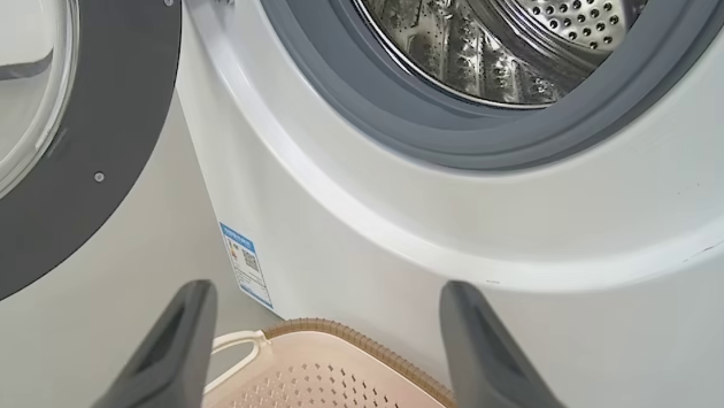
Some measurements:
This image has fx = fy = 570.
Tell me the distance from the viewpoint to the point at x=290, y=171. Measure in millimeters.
500 mm
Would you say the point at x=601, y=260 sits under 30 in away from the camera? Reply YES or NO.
YES
